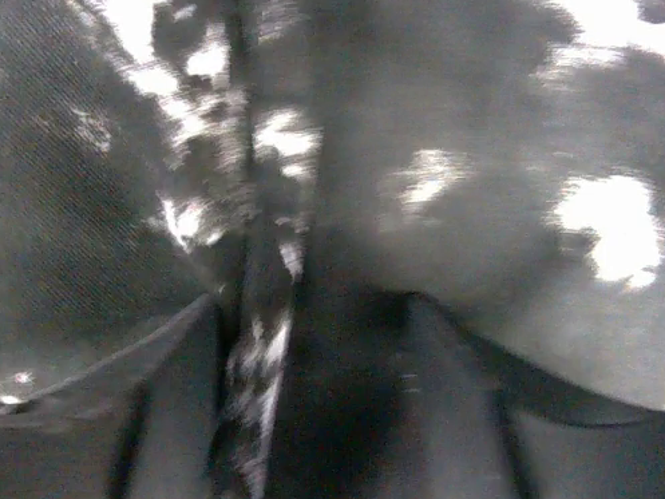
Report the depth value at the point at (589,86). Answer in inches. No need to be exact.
4 in
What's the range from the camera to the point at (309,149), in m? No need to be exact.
0.11 m
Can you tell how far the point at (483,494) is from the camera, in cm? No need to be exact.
7 cm
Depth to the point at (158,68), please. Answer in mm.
102 mm
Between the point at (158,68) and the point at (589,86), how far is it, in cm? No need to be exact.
9 cm
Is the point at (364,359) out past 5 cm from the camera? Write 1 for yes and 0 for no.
1
